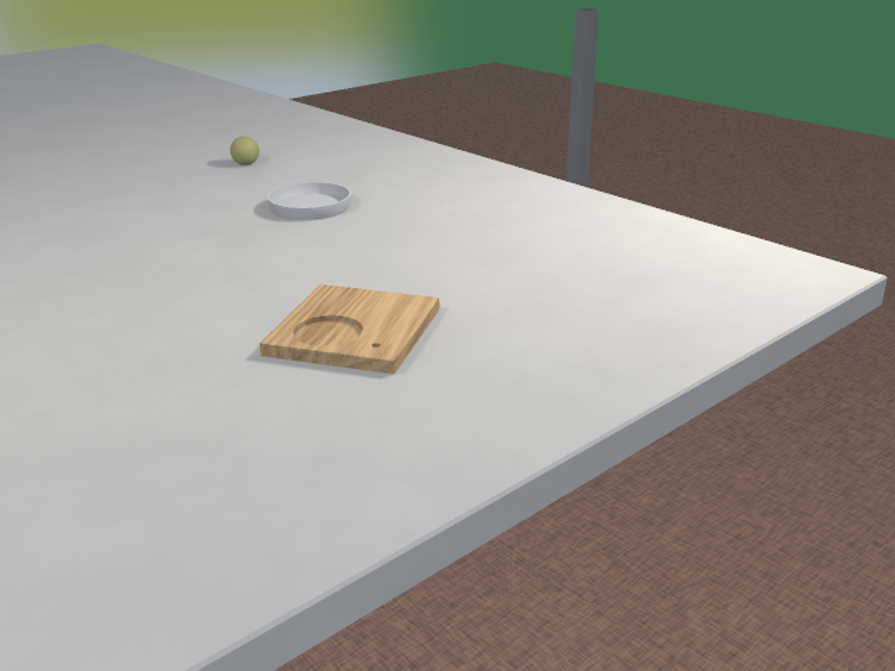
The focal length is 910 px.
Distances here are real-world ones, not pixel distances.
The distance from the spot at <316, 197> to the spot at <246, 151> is 0.155 metres.
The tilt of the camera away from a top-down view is 63°.
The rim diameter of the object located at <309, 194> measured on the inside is 0.083 metres.
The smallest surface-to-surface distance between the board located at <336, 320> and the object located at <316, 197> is 0.187 metres.
